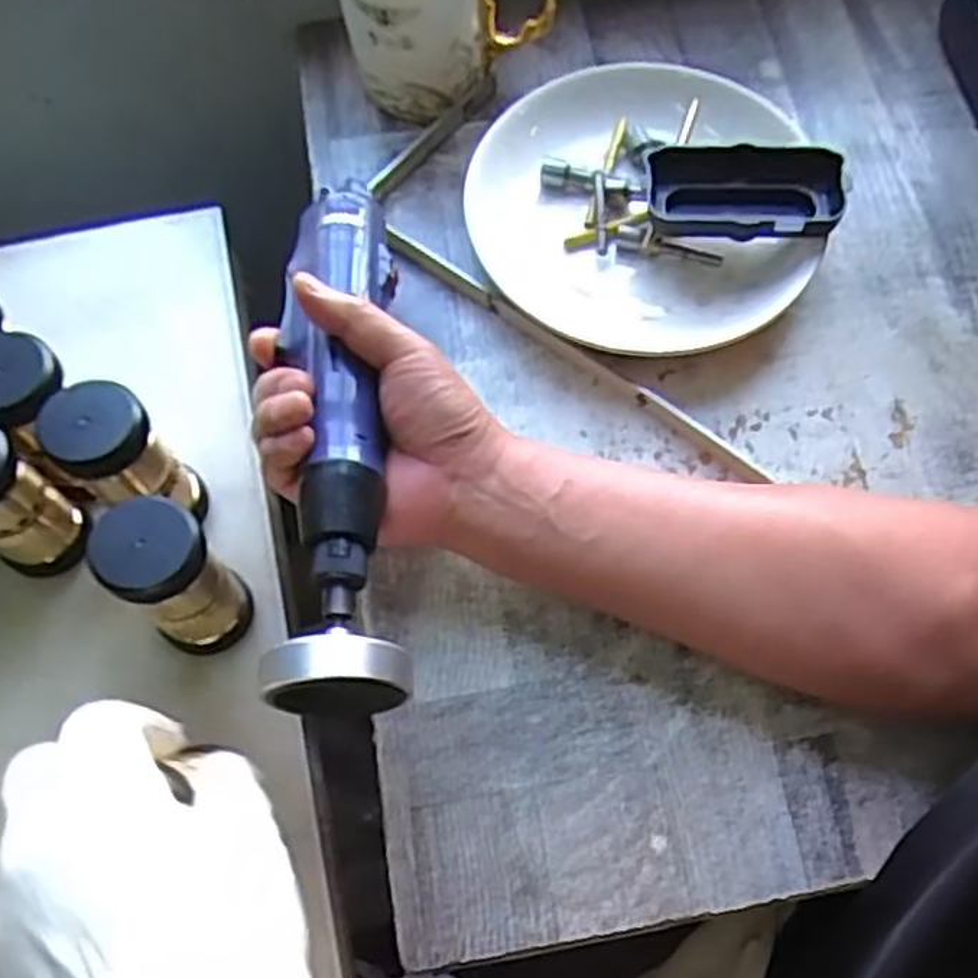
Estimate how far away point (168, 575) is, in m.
0.386
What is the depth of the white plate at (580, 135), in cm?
50.5
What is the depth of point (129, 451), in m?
0.398
